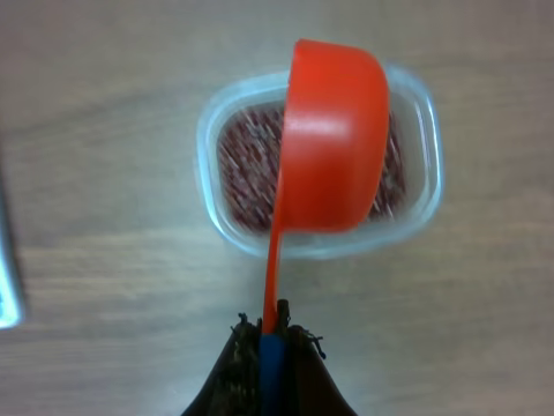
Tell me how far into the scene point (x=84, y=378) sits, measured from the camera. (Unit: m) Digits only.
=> 0.328
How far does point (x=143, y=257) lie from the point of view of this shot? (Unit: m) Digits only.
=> 0.320
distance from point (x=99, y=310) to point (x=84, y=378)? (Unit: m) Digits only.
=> 0.063
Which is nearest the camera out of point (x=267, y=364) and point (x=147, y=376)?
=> point (x=267, y=364)
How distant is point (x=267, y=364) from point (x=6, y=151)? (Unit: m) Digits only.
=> 0.339
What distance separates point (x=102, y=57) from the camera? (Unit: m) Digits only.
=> 0.308
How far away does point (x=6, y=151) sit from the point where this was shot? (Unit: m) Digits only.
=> 0.313
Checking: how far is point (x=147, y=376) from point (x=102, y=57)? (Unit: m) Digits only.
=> 0.274
